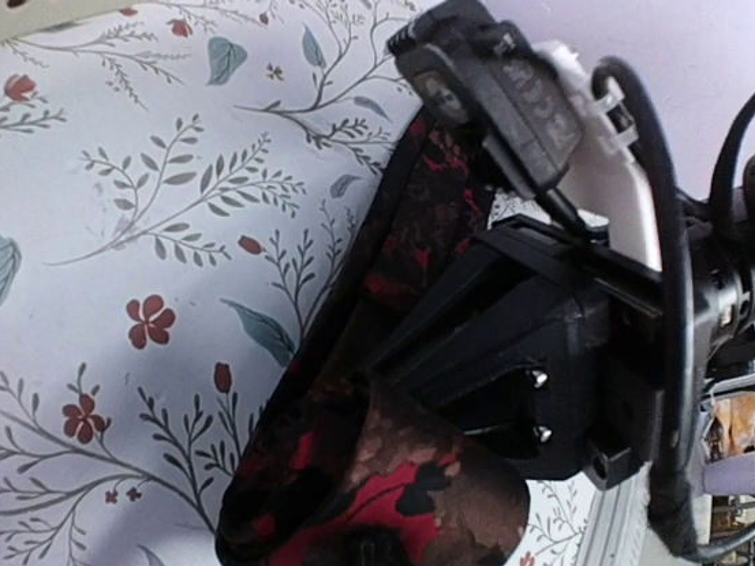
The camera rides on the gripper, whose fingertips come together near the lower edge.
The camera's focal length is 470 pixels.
left shift needed to align gripper with the floral cloth located at (x=161, y=167)? (Y/N)
Answer:
Y.
How far ahead, along the approach direction, is the fabric located at (x=343, y=457) from the gripper fingers?
Answer:
Around 0.9 cm.
Determine the axial distance between the fingertips and the floral cloth located at (x=161, y=167).
Answer:
Around 8.9 cm.
The fabric located at (x=343, y=457) - up or down from the gripper's centerline in the wrist image?
Answer:
Up.
In the image seen by the wrist camera, must the arm shift upward or downward to aim at the floral cloth located at (x=161, y=167)?
Answer:
Up.
